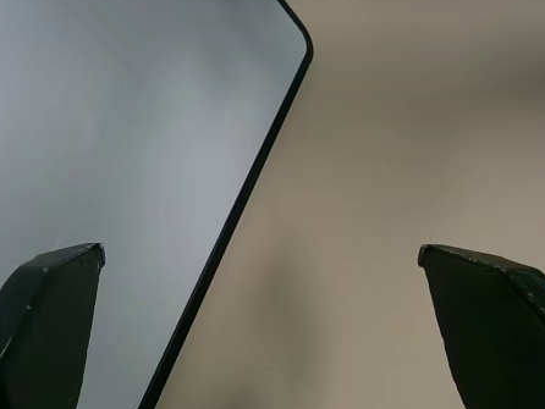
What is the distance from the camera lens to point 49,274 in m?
0.072

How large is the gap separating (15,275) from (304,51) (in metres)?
0.211

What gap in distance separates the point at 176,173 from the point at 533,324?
125 mm

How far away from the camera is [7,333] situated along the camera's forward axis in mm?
60

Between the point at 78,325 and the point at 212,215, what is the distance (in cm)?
9.9

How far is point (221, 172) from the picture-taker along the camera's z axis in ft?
0.619

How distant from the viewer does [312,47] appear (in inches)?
10.24

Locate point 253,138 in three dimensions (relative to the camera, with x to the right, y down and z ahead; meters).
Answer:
(-0.008, -0.028, 0.209)

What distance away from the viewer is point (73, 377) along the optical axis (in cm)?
8.0

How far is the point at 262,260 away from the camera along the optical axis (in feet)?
0.612

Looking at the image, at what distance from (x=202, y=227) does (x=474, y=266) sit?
0.106 meters

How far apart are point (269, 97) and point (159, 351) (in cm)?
12.7

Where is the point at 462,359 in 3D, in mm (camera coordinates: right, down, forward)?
(34, 28, 90)

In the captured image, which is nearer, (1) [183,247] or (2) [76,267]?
(2) [76,267]

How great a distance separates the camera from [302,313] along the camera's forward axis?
0.571 ft

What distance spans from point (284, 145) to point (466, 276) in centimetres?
14.2

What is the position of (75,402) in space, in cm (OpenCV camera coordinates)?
(-3.4, 3.5, 8.0)

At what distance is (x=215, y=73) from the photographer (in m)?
0.197

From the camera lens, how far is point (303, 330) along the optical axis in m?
0.169

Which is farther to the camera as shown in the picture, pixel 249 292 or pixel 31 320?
pixel 249 292
